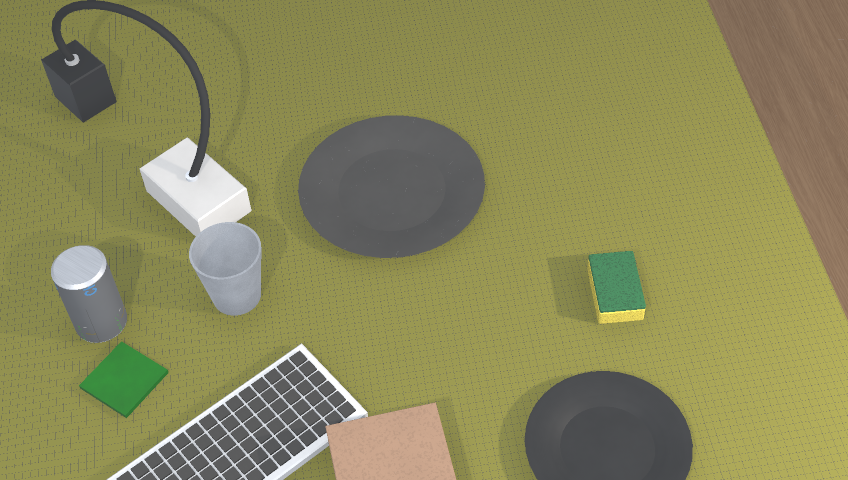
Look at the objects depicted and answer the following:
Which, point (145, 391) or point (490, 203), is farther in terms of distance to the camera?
point (490, 203)

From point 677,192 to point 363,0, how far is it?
59.1 centimetres

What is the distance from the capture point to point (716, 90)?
1822mm

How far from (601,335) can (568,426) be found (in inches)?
5.46

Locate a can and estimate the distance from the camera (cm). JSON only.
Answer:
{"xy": [89, 293], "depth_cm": 150.8}

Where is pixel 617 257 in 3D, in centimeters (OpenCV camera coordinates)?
(24.5, 2.2, 160.6)

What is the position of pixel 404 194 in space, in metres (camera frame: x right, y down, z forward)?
(-0.026, -0.062, 1.717)

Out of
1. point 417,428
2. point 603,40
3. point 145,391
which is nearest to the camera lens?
point 417,428

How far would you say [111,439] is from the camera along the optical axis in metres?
1.505

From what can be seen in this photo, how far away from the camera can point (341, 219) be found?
1689 mm

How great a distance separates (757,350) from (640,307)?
0.495 ft

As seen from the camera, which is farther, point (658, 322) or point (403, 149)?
point (403, 149)

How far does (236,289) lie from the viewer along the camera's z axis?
61.13 inches

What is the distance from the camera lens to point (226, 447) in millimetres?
1474

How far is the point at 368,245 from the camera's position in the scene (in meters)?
1.655

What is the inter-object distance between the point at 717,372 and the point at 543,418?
22.5cm

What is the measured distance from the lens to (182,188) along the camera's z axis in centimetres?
167.5

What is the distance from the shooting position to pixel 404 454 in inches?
55.82
